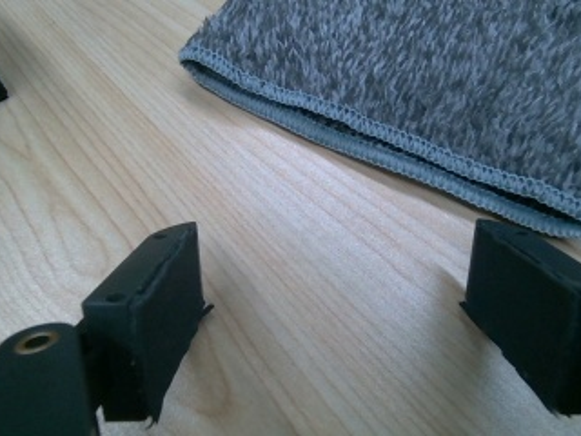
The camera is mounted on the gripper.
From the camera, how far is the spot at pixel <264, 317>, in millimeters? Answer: 103
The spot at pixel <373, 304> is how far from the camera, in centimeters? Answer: 10.4
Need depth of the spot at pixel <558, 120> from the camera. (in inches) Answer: 4.4
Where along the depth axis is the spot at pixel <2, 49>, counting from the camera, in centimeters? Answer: 16.0
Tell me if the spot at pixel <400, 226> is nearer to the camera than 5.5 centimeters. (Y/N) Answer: N.
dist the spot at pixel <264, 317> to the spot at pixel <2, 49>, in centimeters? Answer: 15.4
